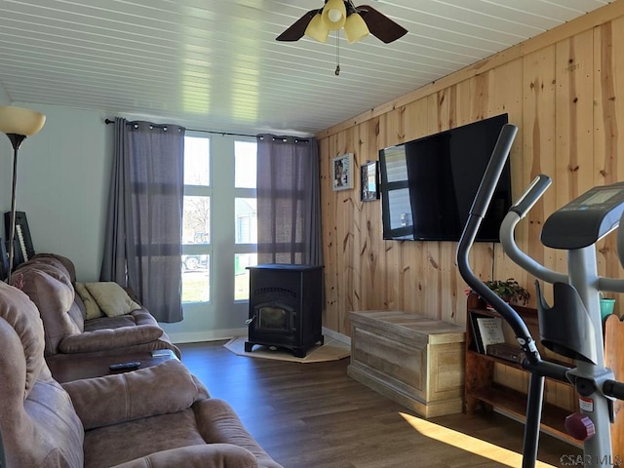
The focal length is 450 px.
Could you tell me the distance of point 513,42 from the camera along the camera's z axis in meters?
2.97

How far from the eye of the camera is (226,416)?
1786 millimetres

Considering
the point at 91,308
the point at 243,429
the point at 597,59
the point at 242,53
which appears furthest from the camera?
the point at 91,308

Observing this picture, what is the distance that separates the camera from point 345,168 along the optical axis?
5.04 metres

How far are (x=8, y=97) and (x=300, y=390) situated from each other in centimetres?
376

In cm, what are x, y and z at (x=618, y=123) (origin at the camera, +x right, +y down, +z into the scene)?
(165, -60, 243)

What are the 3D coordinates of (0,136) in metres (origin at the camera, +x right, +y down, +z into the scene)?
(-2.62, -0.82, 3.79)

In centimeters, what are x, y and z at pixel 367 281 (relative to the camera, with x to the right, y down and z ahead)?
(58, 50, 472)

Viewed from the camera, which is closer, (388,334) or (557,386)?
(557,386)

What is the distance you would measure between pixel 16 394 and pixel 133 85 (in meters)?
3.30

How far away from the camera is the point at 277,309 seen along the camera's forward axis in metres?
4.63

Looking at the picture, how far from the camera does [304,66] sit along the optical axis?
3.42m

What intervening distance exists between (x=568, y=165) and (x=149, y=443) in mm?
2634

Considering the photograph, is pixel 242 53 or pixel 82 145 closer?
pixel 242 53

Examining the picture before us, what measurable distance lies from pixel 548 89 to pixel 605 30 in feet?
1.37

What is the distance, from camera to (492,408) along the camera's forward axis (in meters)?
3.19

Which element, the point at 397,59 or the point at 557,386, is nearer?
the point at 557,386

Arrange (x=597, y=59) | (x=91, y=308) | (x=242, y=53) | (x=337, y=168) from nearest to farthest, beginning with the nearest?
(x=597, y=59)
(x=242, y=53)
(x=91, y=308)
(x=337, y=168)

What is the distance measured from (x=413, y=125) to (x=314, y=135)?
1951 millimetres

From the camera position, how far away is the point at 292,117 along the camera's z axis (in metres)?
4.93

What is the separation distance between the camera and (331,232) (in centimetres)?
550

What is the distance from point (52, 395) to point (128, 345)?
1.22m

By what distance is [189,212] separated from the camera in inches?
204
